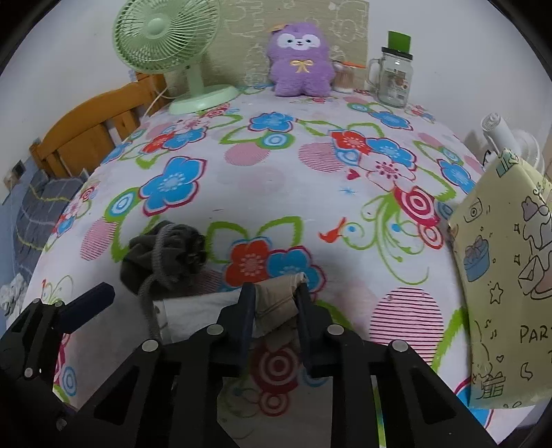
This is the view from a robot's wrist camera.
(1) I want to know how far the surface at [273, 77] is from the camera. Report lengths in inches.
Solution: 14.1 inches
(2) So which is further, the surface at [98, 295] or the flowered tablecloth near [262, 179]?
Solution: the flowered tablecloth near [262, 179]
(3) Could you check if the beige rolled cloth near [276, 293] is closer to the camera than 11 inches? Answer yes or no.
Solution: yes
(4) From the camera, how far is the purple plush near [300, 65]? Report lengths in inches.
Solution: 12.7 inches
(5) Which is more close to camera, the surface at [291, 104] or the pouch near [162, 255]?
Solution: the pouch near [162, 255]
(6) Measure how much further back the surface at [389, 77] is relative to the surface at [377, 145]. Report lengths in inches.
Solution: 2.8 inches
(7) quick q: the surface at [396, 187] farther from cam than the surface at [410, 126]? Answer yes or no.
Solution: no
